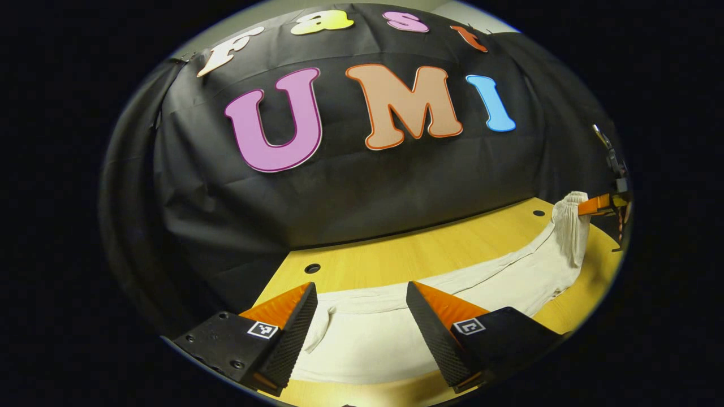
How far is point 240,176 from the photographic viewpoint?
443 mm

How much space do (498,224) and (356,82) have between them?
2.097 ft

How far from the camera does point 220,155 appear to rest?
405mm

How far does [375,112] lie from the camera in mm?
404

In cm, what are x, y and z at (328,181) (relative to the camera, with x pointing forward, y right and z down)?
(47.7, -8.7, -8.0)

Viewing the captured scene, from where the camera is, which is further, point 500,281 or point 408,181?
point 408,181

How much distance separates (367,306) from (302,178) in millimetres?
390

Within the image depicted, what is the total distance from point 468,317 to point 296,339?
0.103 meters

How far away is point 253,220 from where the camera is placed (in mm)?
520

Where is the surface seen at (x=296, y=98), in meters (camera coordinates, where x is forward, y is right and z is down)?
(0.352, -0.162, -0.309)

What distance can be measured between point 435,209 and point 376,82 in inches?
18.21

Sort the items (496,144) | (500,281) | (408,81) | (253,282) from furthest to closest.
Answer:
(253,282) > (496,144) > (408,81) > (500,281)

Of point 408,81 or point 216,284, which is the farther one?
point 216,284

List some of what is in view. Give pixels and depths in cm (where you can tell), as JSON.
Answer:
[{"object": "black cloth wall", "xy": [367, 186], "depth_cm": 49.5}, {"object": "yellow wooden table", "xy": [418, 254], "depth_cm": 45.5}, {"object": "raised waist", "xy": [568, 226]}]

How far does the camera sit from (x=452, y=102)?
407 mm

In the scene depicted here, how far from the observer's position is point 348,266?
18.99 inches

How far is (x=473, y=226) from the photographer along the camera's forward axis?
50.3cm

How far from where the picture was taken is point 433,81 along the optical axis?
0.382 meters
